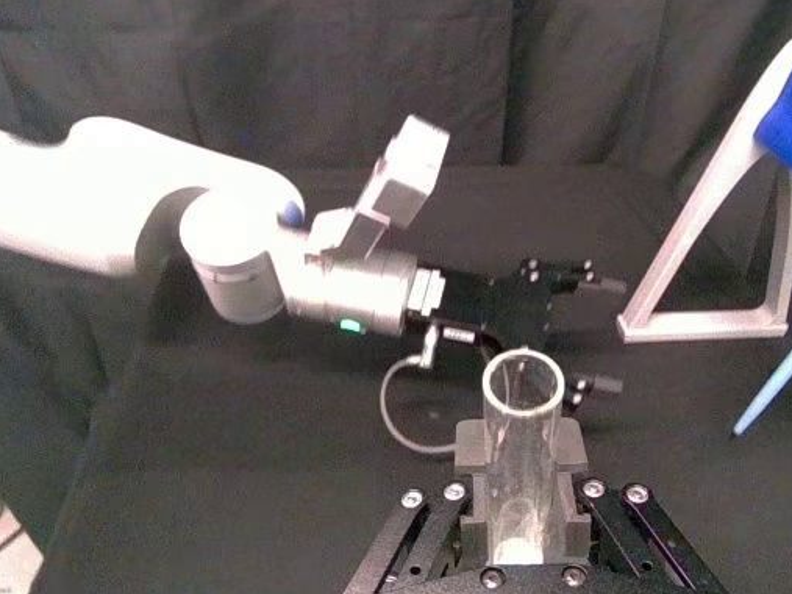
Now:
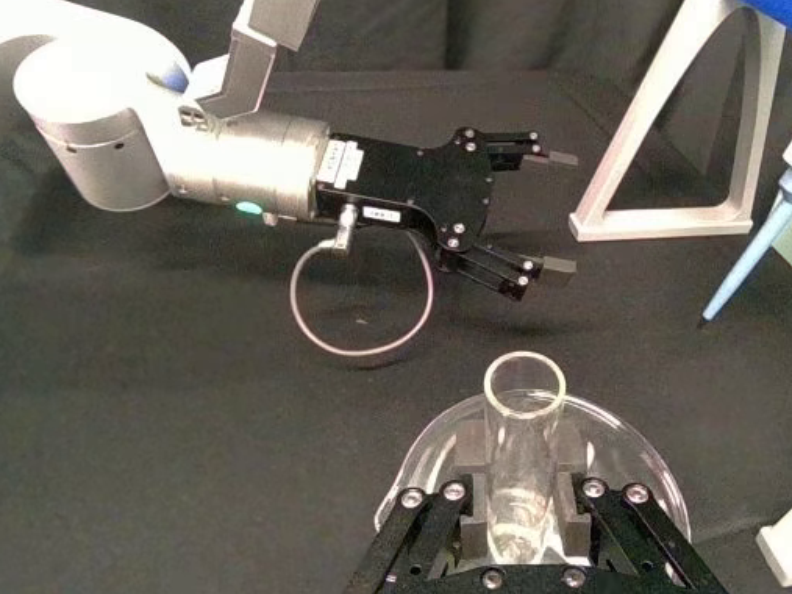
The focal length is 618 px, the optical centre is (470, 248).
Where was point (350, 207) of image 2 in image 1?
[433, 328]
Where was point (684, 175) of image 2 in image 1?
[726, 276]
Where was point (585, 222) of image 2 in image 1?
[631, 324]
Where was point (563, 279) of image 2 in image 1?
[612, 395]
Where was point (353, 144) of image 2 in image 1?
[436, 273]
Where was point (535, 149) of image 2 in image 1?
[588, 276]
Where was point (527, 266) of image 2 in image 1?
[580, 385]
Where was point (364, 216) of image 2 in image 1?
[444, 336]
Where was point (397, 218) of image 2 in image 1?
[471, 338]
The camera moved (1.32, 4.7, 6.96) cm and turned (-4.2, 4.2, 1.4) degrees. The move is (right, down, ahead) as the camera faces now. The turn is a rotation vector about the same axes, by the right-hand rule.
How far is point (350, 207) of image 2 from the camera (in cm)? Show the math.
Match in image 1: (433, 328)
Lens distortion: small
With the camera's turn undone = (433, 328) rotated by (4.2, -4.2, -1.4) degrees = (389, 284)
Shift in y = 284 - 207 = 77 px
Pixels from centre = 284 - 248 = 36 px
Depth = (focal length × move down - pixels from centre × move ahead) / shift = (618 × 4.7 - 36 × 6.96) / 77 = (2904.6 - 250.56) / 77 = 2654.04 / 77 = 34.5 cm
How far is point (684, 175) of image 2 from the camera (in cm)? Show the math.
Match in image 1: (726, 276)
Lens distortion: small
With the camera's turn undone = (726, 276) rotated by (4.2, -4.2, -1.4) degrees = (674, 225)
Shift in y = 225 - 175 = 50 px
Pixels from centre = 225 - 248 = -23 px
Depth = (focal length × move down - pixels from centre × move ahead) / shift = (618 × 4.7 - (-23) × 6.96) / 50 = (2904.6 - (-160.08)) / 50 = 3064.68 / 50 = 61.3 cm
